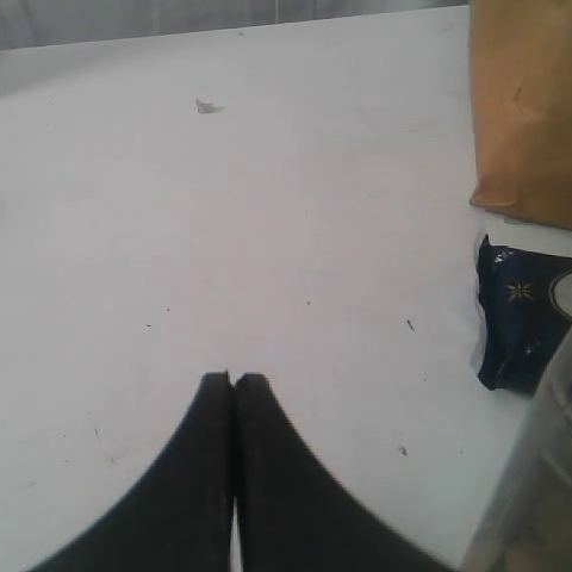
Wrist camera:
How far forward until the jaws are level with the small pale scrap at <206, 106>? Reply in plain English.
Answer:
17.5 inches forward.
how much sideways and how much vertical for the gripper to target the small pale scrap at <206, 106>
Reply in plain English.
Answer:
Go 0.8 inches to the left and 0.6 inches up.
